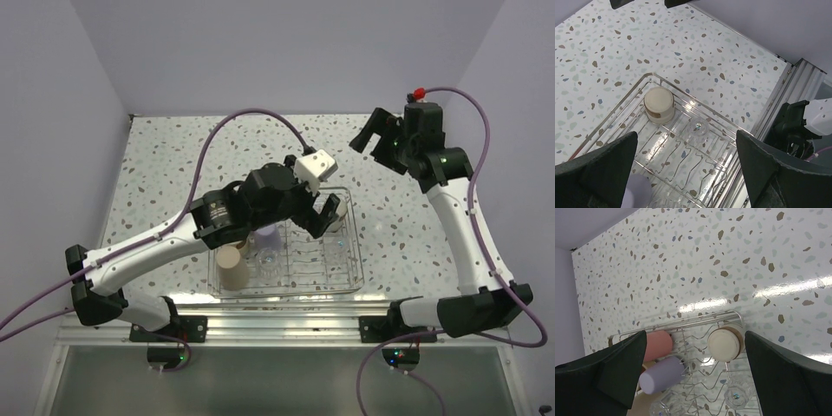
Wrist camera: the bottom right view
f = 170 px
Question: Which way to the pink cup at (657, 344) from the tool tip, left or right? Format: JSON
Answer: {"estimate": "left"}

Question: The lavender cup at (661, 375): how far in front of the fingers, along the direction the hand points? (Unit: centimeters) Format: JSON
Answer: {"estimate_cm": 6.8}

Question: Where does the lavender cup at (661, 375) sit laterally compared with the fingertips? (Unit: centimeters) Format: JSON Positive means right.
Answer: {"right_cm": -8.4}

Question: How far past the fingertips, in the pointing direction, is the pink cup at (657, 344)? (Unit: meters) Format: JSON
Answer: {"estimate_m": 0.142}

